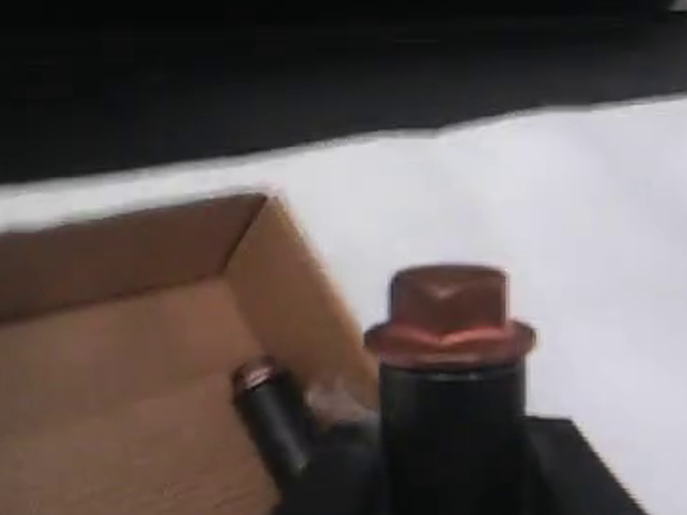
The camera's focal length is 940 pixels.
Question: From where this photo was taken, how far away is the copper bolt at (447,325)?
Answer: Maybe 4.1 inches.

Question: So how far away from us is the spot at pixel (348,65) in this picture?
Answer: Depth: 16.9 inches.

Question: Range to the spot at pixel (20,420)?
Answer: Approximately 10.9 inches.

